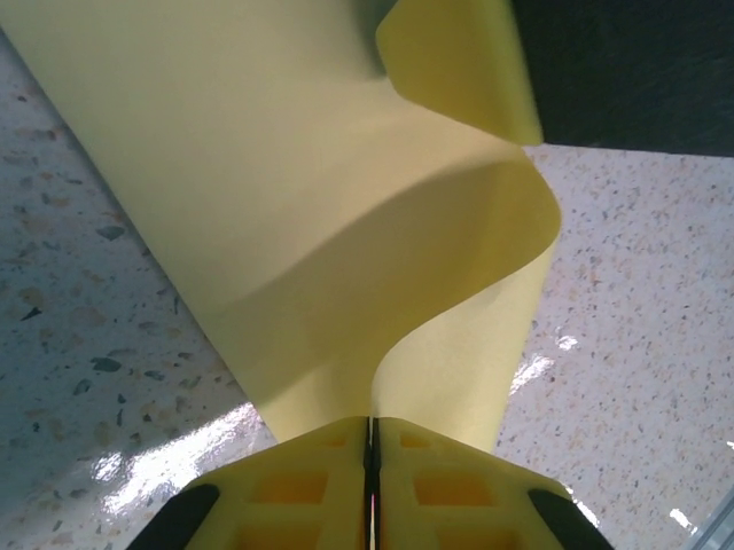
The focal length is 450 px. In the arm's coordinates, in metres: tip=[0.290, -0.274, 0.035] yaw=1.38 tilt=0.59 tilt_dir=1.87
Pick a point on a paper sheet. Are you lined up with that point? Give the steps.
Paper sheet: pixel (342, 232)
Spot straight below the gripper: (324, 390)
Error right in the picture ≈ 0.006 m
Error up in the picture ≈ 0.040 m
Picture right, in the arm's axes = (cos(yaw), sin(yaw)) = (cos(1.38), sin(1.38)) = (0.190, 0.982)
Picture up, in the arm's axes = (-sin(yaw), cos(yaw)) = (-0.982, 0.190)
Move = error right × picture right + error up × picture up = 0.006 × (0.190, 0.982) + 0.040 × (-0.982, 0.190) = (-0.038, 0.013) m
Goal = tip + move = (0.290, -0.274) + (-0.038, 0.013) = (0.252, -0.261) m
Length of the move = √((-0.038)² + 0.013²) = 0.040 m
Lined up (within 0.02 m)? 0.040 ≥ 0.02, so no
